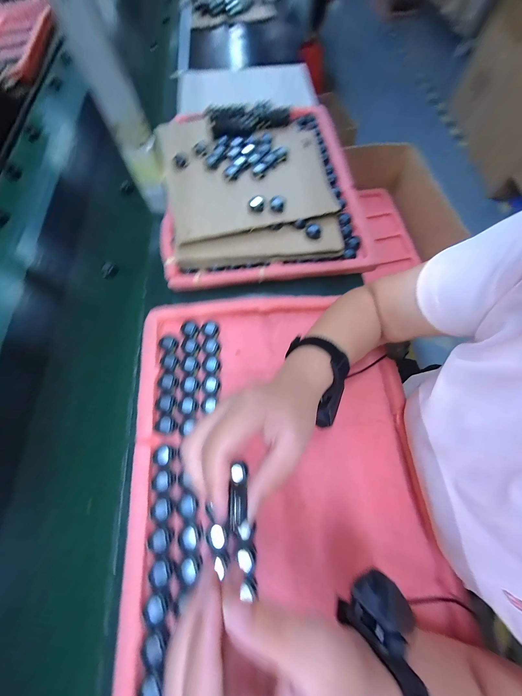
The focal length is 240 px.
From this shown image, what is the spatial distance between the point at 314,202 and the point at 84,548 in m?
0.820

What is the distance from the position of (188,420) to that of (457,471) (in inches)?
12.22

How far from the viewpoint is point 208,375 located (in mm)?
359

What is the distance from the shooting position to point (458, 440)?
0.240 metres

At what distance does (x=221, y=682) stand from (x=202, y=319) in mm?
357

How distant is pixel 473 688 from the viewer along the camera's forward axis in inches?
7.96

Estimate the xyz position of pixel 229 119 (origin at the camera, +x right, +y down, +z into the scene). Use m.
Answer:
(-0.063, -0.462, 0.490)

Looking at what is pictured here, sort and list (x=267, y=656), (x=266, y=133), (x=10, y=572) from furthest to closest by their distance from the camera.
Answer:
(x=266, y=133), (x=10, y=572), (x=267, y=656)

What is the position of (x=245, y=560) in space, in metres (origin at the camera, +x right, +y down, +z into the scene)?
(-0.017, 0.240, 0.274)

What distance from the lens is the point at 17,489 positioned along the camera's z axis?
373mm

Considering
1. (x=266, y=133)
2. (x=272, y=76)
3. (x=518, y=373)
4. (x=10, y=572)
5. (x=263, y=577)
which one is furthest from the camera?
(x=272, y=76)

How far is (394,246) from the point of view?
0.800 metres

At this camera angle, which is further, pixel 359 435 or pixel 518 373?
pixel 359 435

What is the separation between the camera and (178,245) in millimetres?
416

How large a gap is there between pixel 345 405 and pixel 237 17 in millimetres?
1617

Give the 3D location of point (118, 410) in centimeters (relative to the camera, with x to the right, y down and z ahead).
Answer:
(-27.4, 12.1, 46.5)

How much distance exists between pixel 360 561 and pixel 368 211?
3.088 ft

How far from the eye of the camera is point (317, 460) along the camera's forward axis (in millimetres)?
339

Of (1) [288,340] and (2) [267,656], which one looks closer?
(2) [267,656]

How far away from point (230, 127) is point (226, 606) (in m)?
0.692

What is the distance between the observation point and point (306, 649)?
0.123 meters

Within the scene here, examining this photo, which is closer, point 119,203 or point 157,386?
point 157,386

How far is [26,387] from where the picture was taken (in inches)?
16.41
